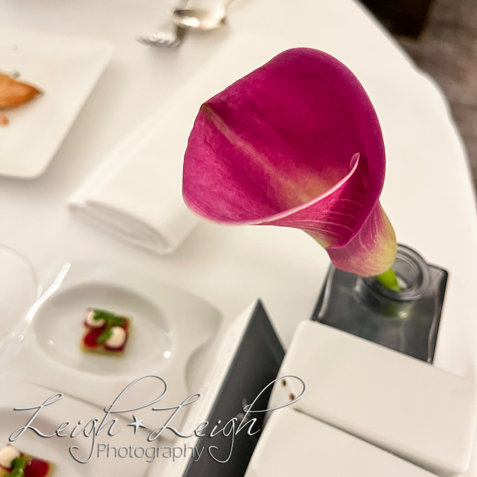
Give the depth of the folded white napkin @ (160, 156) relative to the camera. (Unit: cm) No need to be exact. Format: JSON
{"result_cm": 42}
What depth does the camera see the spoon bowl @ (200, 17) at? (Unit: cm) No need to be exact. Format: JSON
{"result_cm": 57}
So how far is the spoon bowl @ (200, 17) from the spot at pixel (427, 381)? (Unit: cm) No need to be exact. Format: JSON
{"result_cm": 44}
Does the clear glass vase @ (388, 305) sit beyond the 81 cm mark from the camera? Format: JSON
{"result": false}
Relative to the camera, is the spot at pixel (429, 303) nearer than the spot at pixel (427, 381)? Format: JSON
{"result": false}
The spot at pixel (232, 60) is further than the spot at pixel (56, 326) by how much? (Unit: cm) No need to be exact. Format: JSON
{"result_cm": 10}
